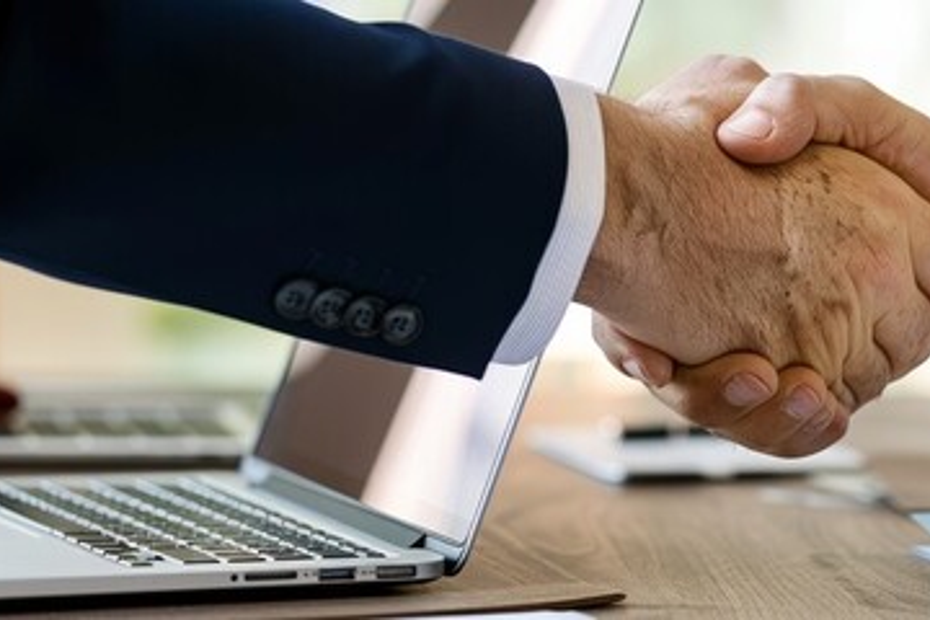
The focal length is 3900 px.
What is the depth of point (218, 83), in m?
1.32
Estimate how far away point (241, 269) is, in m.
1.36
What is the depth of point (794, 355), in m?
1.57
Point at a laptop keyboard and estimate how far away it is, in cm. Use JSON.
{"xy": [166, 525], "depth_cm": 145.5}
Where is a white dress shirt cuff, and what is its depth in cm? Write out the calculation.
Location: (567, 228)
Edge pixels: (525, 362), (592, 89)
Apparent span = √((592 − 525)² + (362 − 89)²) = 281 px
Physical span ≈ 10.3 cm
Depth = focal length × physical span / apparent span = 3900 × 10.3 / 281 = 143.0 cm
